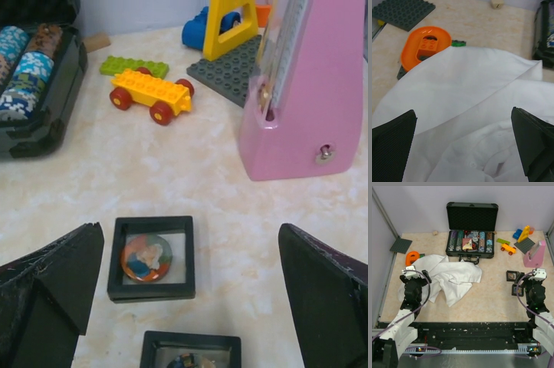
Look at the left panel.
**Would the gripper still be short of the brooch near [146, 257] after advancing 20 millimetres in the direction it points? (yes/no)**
yes

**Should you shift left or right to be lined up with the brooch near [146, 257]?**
left

